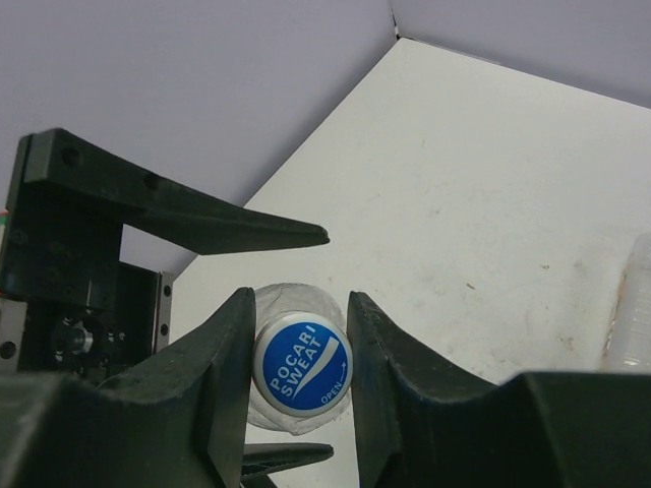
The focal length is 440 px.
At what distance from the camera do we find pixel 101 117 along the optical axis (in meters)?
0.536

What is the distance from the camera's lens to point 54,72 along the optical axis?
47.6 centimetres

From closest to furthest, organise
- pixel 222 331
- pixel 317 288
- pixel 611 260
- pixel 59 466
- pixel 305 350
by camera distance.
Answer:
pixel 59 466, pixel 222 331, pixel 305 350, pixel 611 260, pixel 317 288

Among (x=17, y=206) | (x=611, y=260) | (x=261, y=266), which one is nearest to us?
(x=17, y=206)

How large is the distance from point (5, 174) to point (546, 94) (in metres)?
0.748

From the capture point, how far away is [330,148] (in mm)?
772

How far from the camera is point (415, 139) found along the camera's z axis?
0.722m

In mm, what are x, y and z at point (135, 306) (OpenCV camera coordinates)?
(-90, 30, 206)

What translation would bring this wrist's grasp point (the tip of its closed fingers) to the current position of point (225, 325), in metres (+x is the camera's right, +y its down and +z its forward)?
(-0.016, 0.002, -0.043)

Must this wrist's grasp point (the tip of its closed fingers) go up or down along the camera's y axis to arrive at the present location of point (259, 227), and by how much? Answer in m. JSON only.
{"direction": "up", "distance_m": 0.025}

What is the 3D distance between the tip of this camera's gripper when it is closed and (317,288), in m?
0.502

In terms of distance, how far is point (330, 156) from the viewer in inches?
30.07

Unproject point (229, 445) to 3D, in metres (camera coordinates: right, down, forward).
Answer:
(-0.021, 0.045, 0.096)

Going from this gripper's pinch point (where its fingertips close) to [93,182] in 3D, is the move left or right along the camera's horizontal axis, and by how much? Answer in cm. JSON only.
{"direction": "left", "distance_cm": 7.8}

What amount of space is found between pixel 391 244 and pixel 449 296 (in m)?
0.114

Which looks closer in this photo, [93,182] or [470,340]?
[93,182]

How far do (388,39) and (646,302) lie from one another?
2.067 ft

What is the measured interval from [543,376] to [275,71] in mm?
720

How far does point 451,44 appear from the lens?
2.561 ft

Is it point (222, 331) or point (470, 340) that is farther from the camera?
point (470, 340)

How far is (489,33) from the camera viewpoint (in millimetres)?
703

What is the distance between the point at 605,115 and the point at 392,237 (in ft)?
1.141

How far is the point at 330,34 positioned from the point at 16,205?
0.682 m

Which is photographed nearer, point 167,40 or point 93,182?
point 93,182

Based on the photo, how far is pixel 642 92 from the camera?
61.3cm

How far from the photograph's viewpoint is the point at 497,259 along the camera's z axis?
58.3cm

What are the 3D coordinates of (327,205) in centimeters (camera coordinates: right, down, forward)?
(0.2, -6.2, 71.5)
